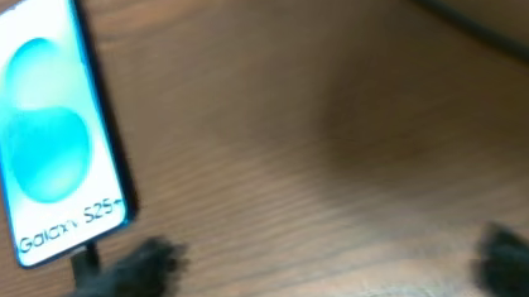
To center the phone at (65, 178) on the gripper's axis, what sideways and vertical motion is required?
Left 13.8 cm / down 5.0 cm.
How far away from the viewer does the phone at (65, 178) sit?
22.3 cm.
